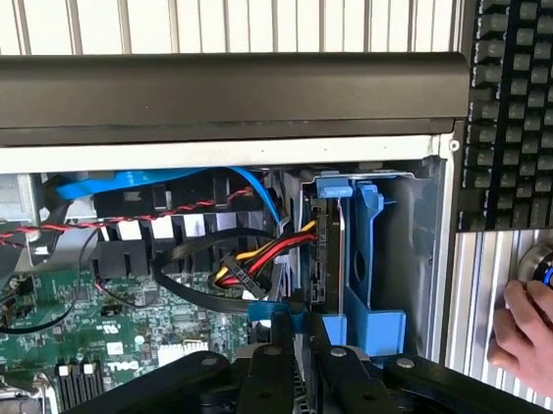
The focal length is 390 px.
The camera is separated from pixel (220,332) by 35 centimetres.
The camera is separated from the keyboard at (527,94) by 33 centimetres.
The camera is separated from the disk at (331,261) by 20 centimetres.
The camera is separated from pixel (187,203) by 24 centimetres.
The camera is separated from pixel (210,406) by 10 centimetres.
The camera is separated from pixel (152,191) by 23 centimetres.
